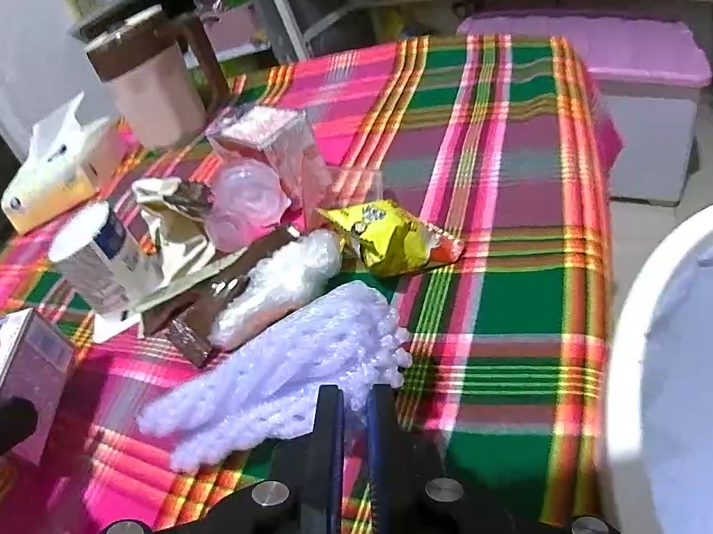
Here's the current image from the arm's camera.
To reach the white bin at pixel (627, 351), the yellow snack bag at pixel (391, 237) would have to move horizontally in the image, toward the right.
The white bin at pixel (627, 351) is the target; the vertical direction the yellow snack bag at pixel (391, 237) needs to travel in the image is down.
